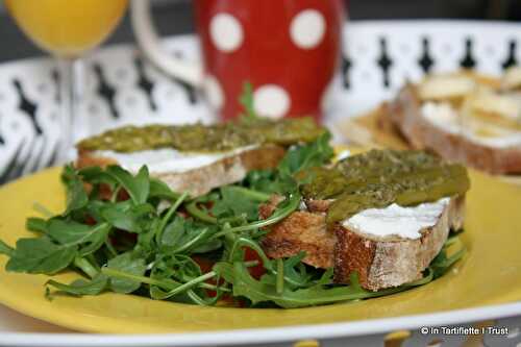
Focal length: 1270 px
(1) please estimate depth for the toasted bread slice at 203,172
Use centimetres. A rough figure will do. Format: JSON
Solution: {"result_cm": 58}
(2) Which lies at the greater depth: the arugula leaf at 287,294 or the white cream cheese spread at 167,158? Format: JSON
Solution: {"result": "white cream cheese spread"}
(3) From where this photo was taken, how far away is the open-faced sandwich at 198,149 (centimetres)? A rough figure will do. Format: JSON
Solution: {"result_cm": 60}
